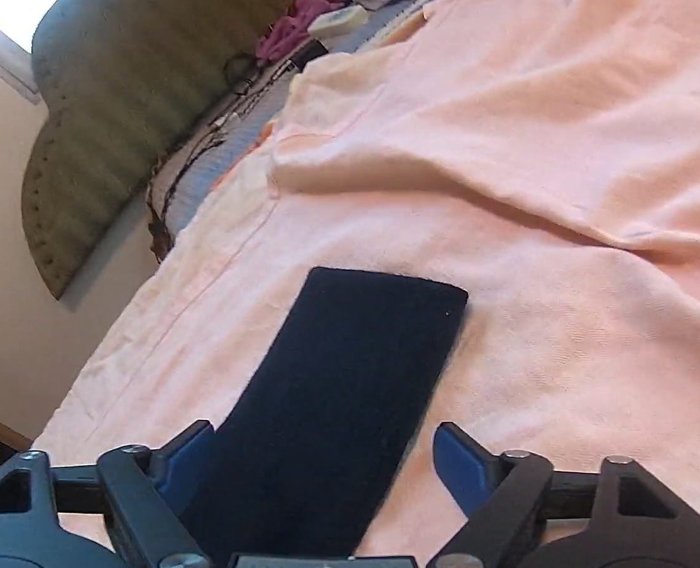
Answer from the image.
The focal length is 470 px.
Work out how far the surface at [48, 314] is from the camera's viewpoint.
112.7 centimetres
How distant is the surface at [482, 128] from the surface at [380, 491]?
17.1 centimetres
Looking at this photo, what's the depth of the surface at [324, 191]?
30.6 centimetres
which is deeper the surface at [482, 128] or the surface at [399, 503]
the surface at [482, 128]
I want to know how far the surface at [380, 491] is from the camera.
15.0 centimetres
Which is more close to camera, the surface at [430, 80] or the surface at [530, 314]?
the surface at [530, 314]
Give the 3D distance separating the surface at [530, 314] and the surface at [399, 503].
7.8 centimetres
